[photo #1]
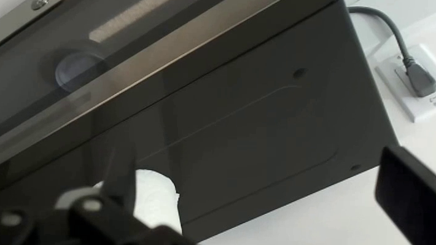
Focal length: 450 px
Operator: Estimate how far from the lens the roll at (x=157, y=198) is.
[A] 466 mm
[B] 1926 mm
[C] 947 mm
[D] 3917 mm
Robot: A
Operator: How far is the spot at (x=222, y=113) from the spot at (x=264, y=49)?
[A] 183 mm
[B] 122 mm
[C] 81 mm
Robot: C
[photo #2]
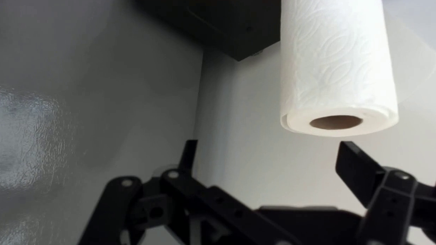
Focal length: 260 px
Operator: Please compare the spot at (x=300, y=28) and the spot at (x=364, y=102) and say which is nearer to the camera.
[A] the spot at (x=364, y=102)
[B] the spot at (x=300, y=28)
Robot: A
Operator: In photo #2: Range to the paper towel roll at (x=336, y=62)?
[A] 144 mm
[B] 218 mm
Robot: B
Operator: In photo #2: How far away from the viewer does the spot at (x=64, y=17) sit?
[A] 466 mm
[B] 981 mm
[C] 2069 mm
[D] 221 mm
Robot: A
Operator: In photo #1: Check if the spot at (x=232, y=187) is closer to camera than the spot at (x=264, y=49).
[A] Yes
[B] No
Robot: B
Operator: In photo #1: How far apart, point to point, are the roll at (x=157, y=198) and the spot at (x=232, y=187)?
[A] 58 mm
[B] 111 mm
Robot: B
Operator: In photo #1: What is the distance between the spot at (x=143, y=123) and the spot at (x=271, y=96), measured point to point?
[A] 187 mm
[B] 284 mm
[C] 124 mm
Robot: C
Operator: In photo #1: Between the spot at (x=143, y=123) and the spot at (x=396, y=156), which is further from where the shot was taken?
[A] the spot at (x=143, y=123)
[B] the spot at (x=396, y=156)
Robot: A
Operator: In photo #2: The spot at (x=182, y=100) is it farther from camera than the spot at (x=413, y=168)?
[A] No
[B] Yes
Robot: B
